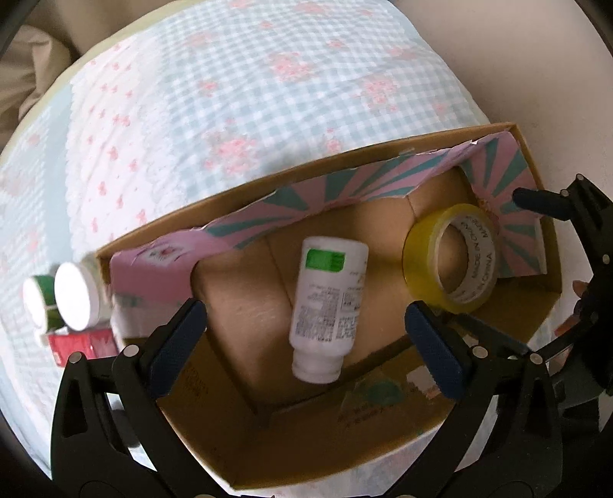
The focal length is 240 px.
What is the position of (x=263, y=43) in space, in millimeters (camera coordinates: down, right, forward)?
(-223, -50, 201)

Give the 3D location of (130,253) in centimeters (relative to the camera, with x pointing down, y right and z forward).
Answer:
(0.8, -8.9, 9.5)

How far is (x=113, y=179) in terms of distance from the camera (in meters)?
0.17

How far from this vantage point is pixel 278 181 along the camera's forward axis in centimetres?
9.2

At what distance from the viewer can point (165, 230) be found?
92 millimetres

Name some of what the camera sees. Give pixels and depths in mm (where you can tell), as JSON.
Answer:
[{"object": "white bottle", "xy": [326, 307], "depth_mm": 135}, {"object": "cardboard box", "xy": [383, 441]}]

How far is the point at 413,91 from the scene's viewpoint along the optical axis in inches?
8.09

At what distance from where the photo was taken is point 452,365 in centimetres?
6.0

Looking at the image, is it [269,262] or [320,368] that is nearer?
[320,368]

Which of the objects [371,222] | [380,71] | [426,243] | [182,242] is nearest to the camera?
[182,242]

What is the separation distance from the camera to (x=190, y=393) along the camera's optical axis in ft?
0.35

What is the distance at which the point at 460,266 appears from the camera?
19.0 centimetres

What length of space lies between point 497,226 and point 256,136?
245 millimetres

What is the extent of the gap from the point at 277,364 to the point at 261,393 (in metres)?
0.03

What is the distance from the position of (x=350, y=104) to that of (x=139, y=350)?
238 mm

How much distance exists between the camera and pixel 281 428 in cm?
13.5

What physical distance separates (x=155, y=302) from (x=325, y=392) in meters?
0.15

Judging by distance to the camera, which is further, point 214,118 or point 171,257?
point 214,118
